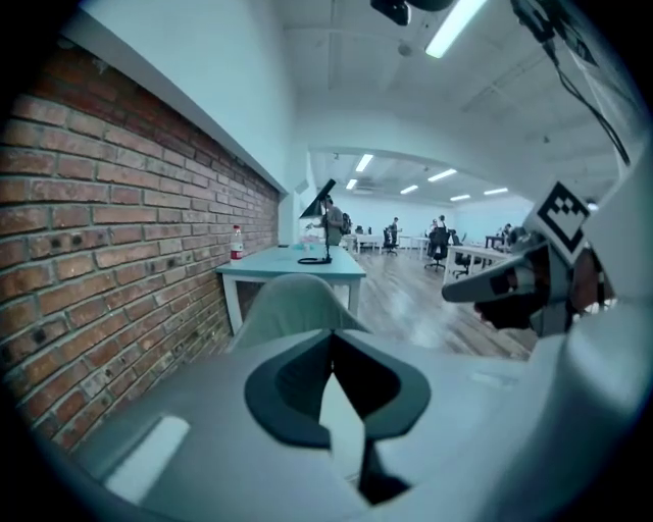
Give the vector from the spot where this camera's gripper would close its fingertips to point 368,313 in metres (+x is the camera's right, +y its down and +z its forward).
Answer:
(0.492, 0.642, 1.630)

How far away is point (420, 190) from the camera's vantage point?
15.391 ft

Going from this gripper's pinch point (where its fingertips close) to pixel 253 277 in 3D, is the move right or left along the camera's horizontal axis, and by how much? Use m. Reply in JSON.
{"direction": "left", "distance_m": 0.387}

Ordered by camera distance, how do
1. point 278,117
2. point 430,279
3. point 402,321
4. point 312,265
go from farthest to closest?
1. point 430,279
2. point 402,321
3. point 278,117
4. point 312,265

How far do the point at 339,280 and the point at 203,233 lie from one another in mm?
714

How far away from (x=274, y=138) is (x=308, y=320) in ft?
4.87

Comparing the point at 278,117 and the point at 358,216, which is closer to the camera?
the point at 278,117

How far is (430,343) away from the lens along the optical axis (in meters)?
1.14

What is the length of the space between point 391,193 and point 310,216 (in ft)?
16.37

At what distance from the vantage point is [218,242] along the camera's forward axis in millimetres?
757

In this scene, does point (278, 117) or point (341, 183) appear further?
point (341, 183)

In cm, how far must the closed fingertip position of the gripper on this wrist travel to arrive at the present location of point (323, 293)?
47.2

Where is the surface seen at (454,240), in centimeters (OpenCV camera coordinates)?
(298.4, -36.0, 299.4)

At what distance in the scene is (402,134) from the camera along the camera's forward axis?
1785 mm

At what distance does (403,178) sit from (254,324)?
5860 mm

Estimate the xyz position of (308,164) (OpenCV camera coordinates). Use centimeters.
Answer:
(-26.2, -130.8, 202.0)

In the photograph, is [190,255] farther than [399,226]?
No

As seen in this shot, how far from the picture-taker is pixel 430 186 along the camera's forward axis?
4.54 m

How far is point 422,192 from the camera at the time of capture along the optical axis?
4694mm

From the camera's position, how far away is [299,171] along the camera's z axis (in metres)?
1.82

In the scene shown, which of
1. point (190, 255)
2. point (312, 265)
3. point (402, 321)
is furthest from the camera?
point (402, 321)

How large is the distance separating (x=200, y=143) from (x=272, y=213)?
116.1 centimetres

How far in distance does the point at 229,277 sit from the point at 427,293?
265.0cm

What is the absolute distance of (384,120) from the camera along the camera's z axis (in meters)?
1.75

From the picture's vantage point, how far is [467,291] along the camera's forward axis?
0.445 feet

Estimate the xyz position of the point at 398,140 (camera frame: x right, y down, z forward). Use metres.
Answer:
(1.034, -1.673, 1.804)

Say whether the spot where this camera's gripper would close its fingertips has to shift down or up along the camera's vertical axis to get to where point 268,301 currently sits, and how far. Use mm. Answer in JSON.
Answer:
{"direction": "down", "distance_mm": 107}
